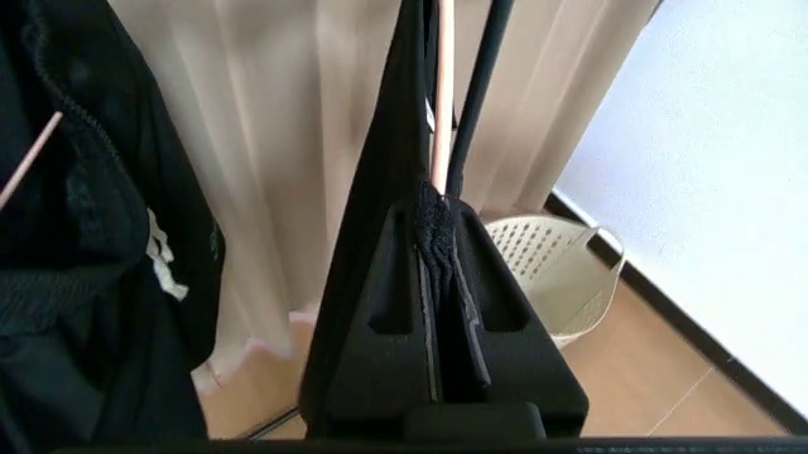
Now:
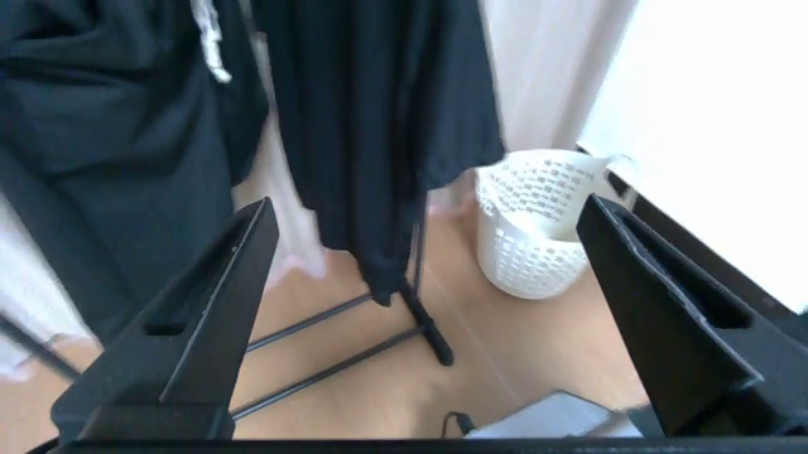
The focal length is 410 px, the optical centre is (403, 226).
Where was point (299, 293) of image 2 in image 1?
[263, 381]
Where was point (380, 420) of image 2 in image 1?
out of view
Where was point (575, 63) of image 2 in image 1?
[555, 127]
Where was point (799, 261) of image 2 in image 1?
[764, 326]
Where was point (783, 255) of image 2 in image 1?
[749, 319]
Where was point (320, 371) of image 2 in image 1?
out of view
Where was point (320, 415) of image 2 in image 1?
out of view
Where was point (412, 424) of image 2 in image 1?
out of view
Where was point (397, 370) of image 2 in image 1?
out of view
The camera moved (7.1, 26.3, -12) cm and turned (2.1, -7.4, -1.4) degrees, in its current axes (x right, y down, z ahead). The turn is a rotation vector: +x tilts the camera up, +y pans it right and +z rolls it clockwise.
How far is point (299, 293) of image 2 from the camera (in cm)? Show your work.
Same point in image 1: (263, 381)
Lens distortion: small
Corrected for the turn = (263, 381) rotated by (-2.1, 7.4, 1.4) degrees = (315, 390)
Shift in y = 390 - 293 = 97 px
Pixels from centre = 390 - 226 = 164 px
Depth = (focal length · move down - pixels from centre · move ahead) / shift = (410 · 26.3 - 164 · (-12)) / 97 = (10783 - (-1968)) / 97 = 12751 / 97 = 131.5 cm
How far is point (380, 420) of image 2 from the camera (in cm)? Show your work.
Same point in image 1: out of view, so can't triangulate
Estimated depth ≈ 104.5 cm
